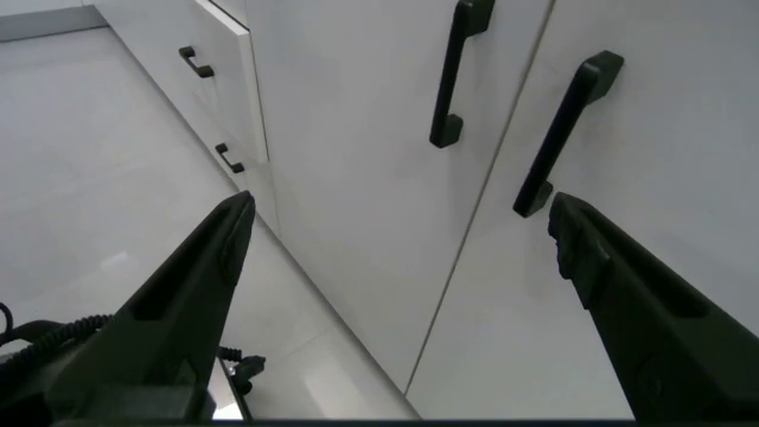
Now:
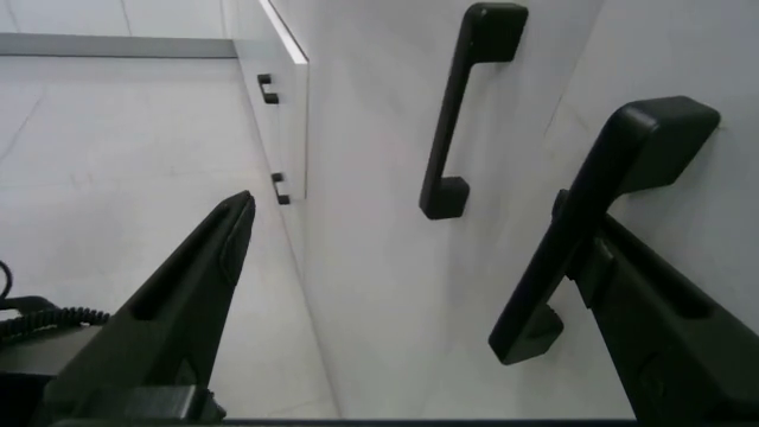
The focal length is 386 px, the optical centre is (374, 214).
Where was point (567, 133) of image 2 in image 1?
[539, 75]
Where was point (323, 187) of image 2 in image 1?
[292, 146]
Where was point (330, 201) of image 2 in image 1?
[305, 156]
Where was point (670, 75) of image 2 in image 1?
[597, 40]
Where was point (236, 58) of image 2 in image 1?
[107, 27]
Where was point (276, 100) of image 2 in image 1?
[211, 72]
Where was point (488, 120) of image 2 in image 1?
[477, 71]
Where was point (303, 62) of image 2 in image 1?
[243, 32]
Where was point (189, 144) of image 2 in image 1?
[95, 134]
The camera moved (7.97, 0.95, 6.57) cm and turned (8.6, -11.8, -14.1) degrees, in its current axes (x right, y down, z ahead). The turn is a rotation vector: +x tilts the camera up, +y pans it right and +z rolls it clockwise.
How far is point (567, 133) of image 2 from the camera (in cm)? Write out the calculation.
In image 1: (539, 75)
Lens distortion: small
Corrected for the turn = (539, 75) rotated by (-8.6, 11.8, 14.1) degrees = (661, 182)
Parallax in x = 661 - 567 = 94 px
Pixels from centre = 661 - 374 = 287 px
Depth = (focal length * move right - pixels from centre * move ahead) / parallax = (386 * 7.97 - 287 * 6.57) / 94 = (3076.42 - 1885.59) / 94 = 1190.83 / 94 = 12.7 cm
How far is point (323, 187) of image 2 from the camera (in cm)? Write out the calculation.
In image 1: (292, 146)
Lens distortion: small
Corrected for the turn = (292, 146) rotated by (-8.6, 11.8, 14.1) degrees = (384, 197)
Parallax in x = 384 - 323 = 61 px
Pixels from centre = 384 - 374 = 10 px
Depth = (focal length * move right - pixels from centre * move ahead) / parallax = (386 * 7.97 - 10 * 6.57) / 61 = (3076.42 - 65.7) / 61 = 3010.72 / 61 = 49.4 cm
